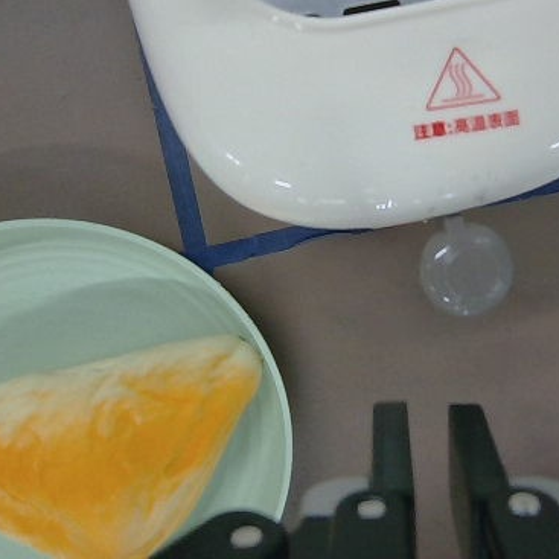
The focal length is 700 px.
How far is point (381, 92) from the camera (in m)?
0.16
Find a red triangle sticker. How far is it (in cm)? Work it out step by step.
Pixel: (462, 86)
Edges: (438, 77), (491, 101)
Size in pixels = √((491 - 438)² + (101 - 77)²) = 58 px
Real size ≈ 1.4 cm
Depth = focal length × real size / size in pixels = 700 × 1.4 / 58 = 16.9 cm
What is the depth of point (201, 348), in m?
0.29
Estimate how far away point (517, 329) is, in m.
0.34
